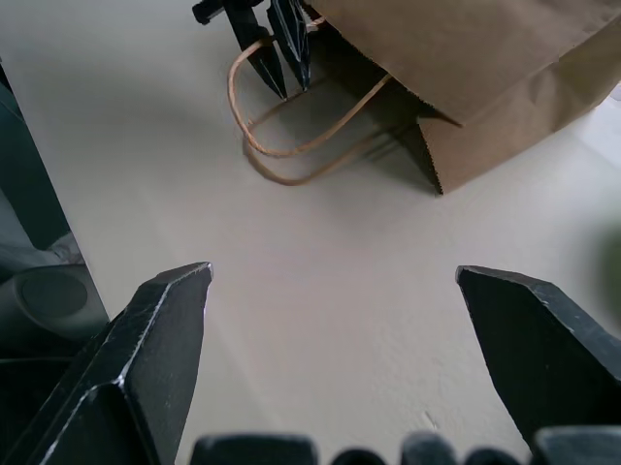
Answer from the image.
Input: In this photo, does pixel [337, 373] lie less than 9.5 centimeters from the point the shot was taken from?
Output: no
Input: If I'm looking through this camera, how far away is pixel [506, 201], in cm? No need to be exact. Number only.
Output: 25
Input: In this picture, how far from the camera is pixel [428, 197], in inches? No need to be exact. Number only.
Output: 10
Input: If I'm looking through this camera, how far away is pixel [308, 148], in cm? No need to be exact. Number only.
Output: 27
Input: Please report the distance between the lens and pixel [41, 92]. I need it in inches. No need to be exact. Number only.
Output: 12
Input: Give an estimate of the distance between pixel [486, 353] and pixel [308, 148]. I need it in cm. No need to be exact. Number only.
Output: 21
